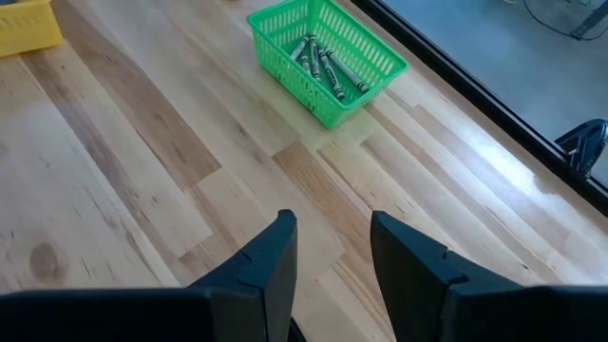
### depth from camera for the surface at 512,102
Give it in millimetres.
1823 mm

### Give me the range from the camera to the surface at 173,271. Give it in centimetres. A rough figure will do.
25 cm

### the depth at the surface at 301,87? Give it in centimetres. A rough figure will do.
33 cm

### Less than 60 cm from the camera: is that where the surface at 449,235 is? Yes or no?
yes

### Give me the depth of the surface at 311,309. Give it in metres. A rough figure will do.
0.26 m

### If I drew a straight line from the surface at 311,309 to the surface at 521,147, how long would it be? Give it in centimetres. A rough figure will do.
34 cm

